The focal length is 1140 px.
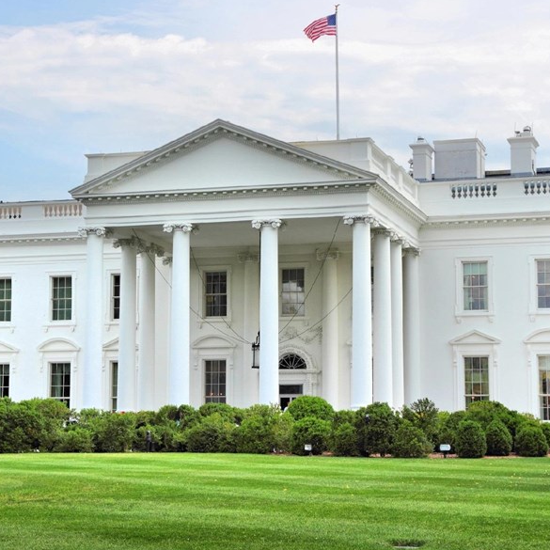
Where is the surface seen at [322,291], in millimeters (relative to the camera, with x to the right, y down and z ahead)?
(1932, 682, 46096)

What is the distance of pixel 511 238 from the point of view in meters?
45.3

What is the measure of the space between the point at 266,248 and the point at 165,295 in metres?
9.72

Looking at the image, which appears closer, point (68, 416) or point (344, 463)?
point (344, 463)

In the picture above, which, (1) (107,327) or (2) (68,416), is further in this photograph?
(1) (107,327)

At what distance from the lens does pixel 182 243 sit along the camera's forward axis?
134 feet

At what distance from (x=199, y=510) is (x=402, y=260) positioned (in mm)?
30528

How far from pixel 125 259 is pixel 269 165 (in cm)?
704

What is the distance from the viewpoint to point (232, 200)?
4045 centimetres

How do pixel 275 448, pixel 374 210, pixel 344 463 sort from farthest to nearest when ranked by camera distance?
pixel 374 210, pixel 275 448, pixel 344 463

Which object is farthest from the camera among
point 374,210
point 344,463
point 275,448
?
point 374,210

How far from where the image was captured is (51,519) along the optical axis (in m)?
16.1

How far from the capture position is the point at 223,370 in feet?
157

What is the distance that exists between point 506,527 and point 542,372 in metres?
30.3

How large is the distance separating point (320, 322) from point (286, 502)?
1124 inches

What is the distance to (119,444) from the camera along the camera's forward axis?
1343 inches

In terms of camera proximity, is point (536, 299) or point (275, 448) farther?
point (536, 299)

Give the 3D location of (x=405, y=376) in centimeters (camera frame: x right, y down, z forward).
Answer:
(523, 406, 4577)

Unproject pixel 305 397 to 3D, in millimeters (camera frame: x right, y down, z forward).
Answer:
(992, 4030, 37752)

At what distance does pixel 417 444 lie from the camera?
1214 inches

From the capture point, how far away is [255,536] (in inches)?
571

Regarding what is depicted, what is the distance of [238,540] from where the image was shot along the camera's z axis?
1424cm

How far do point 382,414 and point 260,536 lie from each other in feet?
56.4
